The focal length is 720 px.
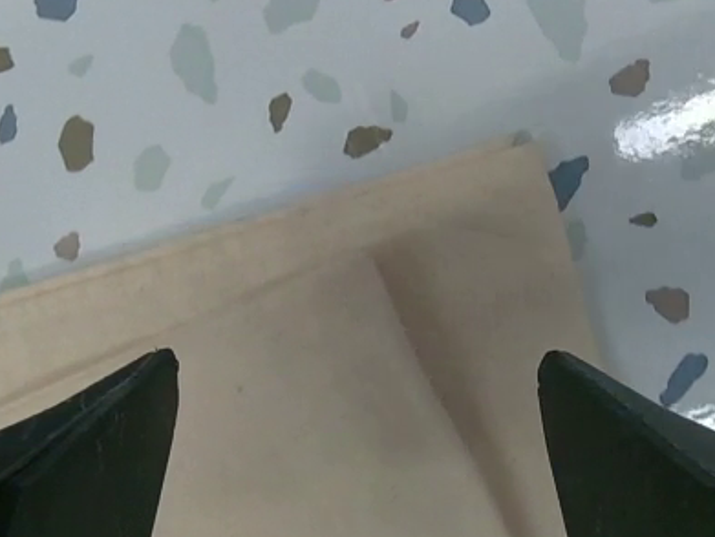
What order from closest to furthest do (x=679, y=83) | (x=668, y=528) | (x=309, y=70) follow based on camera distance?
(x=668, y=528), (x=679, y=83), (x=309, y=70)

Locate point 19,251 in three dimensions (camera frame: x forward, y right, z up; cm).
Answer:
(22.4, -10.5, 0.5)

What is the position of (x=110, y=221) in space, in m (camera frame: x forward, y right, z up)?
(0.215, -0.073, 0.014)

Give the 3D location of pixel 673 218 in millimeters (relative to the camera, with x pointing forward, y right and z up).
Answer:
(176, 78, 12)

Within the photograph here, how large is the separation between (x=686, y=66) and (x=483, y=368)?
9.0 cm

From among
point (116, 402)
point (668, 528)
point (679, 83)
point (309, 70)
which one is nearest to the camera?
point (668, 528)

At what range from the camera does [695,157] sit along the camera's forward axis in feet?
0.569

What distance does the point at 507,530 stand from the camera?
0.647 ft

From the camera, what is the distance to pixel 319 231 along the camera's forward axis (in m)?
0.199

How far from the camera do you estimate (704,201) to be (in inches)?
6.85

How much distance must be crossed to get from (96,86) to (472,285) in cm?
12.3

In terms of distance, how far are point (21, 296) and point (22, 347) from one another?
1.7 centimetres

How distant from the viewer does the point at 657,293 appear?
18.0cm

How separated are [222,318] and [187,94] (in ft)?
0.212

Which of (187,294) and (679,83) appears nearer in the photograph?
(679,83)

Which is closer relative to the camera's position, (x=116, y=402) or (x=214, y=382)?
(x=116, y=402)

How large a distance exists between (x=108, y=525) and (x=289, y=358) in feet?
0.332

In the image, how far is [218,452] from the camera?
216 mm

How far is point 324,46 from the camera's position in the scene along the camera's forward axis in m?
0.192

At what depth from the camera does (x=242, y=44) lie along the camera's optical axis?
198 millimetres

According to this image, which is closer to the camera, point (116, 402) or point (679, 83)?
point (116, 402)

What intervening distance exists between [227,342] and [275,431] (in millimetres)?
30

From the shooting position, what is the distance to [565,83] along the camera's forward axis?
0.179 meters
